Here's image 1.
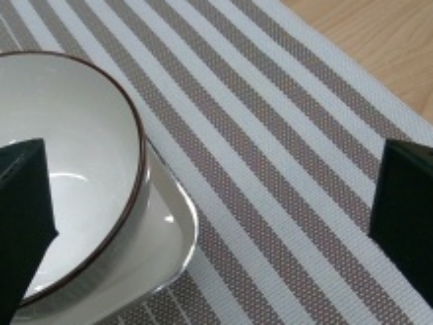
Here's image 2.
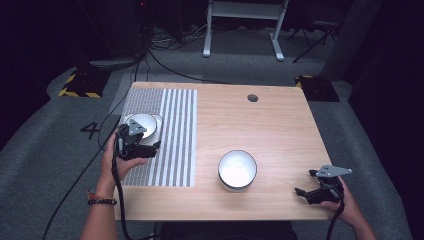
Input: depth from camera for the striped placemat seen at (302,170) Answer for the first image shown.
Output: 22.8 centimeters.
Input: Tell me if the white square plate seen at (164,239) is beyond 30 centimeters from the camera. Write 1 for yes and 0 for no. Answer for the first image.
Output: 0
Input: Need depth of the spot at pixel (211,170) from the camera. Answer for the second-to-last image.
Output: 23.1 centimeters.
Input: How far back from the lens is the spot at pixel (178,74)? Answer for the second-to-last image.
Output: 26.9 centimeters.
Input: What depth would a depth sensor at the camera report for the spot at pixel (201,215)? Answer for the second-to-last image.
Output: 21.7 centimeters.
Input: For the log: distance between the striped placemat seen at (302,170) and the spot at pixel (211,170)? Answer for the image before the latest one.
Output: 4.8 centimeters.
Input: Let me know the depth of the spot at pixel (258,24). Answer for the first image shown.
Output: 28.8 centimeters.
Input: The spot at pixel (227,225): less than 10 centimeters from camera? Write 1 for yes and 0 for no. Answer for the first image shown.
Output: 0
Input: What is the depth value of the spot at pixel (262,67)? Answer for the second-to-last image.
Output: 26.7 centimeters.
